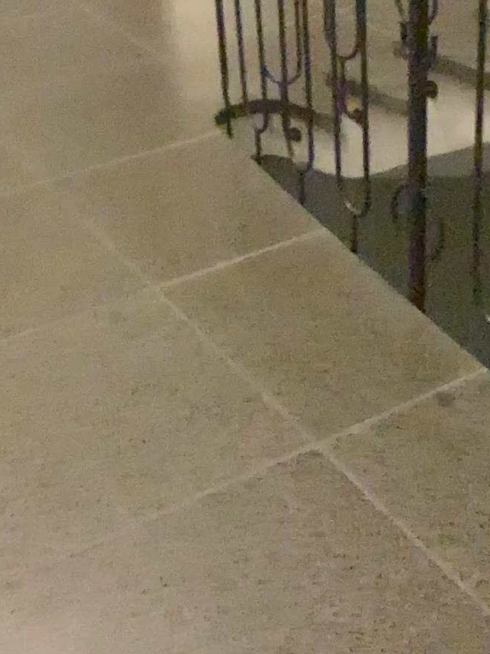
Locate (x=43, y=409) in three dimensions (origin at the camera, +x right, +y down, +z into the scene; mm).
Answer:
(-388, 158, 2375)

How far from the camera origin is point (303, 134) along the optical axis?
11.0ft

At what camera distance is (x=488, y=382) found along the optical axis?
7.59 feet

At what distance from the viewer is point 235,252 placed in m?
2.84

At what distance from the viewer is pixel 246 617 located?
6.20 feet

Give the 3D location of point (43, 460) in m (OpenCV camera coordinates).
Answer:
(-0.37, 0.24, 2.24)

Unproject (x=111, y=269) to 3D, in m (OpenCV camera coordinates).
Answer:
(-0.31, -0.14, 2.82)

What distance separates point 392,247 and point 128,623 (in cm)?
122

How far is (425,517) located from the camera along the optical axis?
205 centimetres

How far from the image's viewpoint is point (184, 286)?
2736 mm

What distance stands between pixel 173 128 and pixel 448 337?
1.35 meters

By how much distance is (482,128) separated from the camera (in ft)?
8.53

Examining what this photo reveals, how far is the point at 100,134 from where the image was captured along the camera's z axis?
11.4 feet

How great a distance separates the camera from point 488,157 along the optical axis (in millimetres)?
2454
